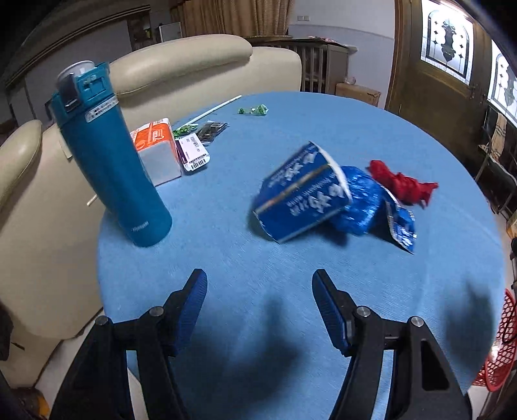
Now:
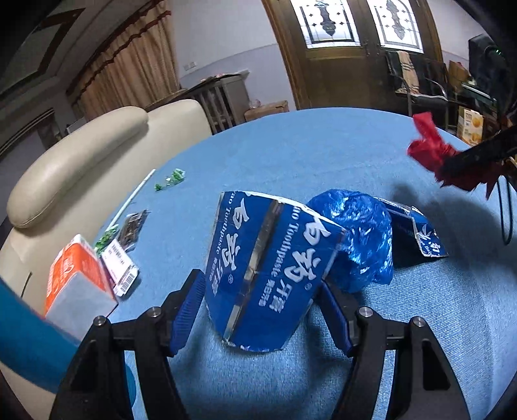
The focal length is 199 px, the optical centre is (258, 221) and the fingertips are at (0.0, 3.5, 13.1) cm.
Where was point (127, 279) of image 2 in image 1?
[199, 162]
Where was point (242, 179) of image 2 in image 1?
[311, 136]
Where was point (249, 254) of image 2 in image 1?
[300, 178]
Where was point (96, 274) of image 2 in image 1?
[174, 149]
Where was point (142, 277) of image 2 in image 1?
[209, 166]
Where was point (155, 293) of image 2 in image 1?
[214, 179]
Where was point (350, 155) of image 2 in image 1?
[395, 162]
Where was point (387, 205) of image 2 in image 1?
[385, 194]
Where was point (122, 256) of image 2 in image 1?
[200, 146]
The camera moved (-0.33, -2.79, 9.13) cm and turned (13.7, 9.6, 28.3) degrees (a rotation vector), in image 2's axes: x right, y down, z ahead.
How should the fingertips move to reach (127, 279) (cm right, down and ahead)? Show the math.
In image 1: (199, 162)
Lens distortion: too large to triangulate
Depth by eye ≈ 19.1 cm
Right of the camera ≈ -15.4 cm
Down from the camera ≈ 6.9 cm
From the fingertips = (right, down, depth) - fingertips = (-15.4, 6.9, 19.1) - (0.0, 3.5, 13.1) = (-15.4, 3.4, 6.0) cm
Is that point where the fingertips would close? no
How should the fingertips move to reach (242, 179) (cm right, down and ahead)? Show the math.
In image 1: (311, 136)
Lens distortion: small
Without the rotation = (311, 136) rotated by (-13.7, -9.6, -28.3) degrees = (244, 182)
Parallax in y = 182 - 179 = 3 px, too small to triangulate
Depth by eye ≈ 31.2 cm
Right of the camera ≈ -2.5 cm
Down from the camera ≈ -6.8 cm
From the fingertips = (right, down, depth) - fingertips = (-2.5, -6.8, 31.2) - (0.0, 3.5, 13.1) = (-2.5, -10.3, 18.1) cm
Is that point where the fingertips would close? no
